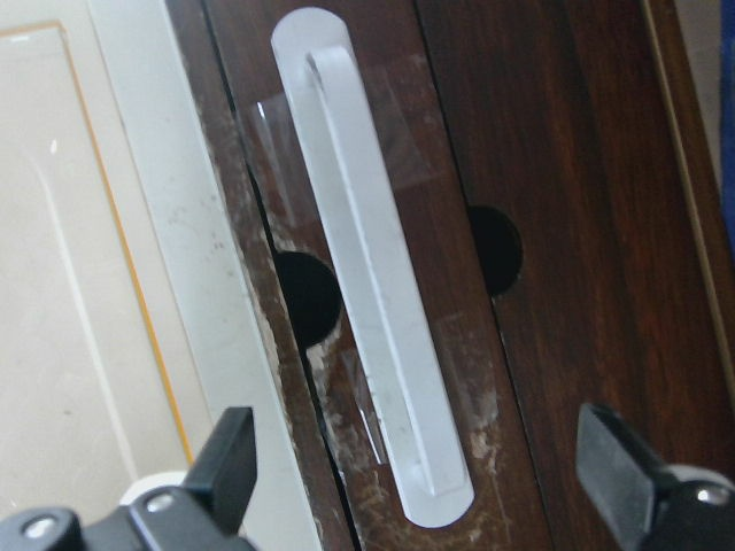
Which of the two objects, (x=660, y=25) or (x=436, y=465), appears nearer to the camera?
(x=436, y=465)

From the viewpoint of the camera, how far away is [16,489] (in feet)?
0.67

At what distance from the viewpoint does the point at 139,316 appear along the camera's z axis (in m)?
0.21

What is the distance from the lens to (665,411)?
23.8 cm

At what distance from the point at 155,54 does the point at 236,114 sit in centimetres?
3.8

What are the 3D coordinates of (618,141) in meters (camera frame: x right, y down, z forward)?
(0.104, -0.056, 0.230)

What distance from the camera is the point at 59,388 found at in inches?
8.06

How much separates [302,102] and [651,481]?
0.17m

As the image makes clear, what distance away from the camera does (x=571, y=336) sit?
0.23m

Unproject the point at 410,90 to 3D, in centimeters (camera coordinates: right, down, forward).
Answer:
(1.4, -7.4, 21.6)

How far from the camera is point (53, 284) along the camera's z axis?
203 mm

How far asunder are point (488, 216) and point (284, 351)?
9.9 centimetres

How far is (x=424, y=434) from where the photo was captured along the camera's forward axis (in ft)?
0.61

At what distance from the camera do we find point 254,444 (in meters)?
0.14

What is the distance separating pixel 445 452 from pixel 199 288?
111mm

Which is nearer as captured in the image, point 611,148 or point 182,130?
point 182,130

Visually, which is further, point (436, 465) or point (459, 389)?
point (459, 389)

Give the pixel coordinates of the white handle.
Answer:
(369, 286)
